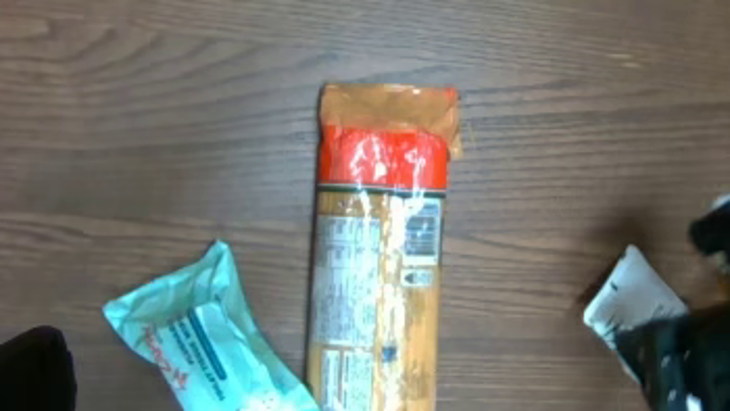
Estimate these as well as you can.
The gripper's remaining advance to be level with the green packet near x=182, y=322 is twenty-four centimetres.
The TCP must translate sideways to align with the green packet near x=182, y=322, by fourteen centimetres left.
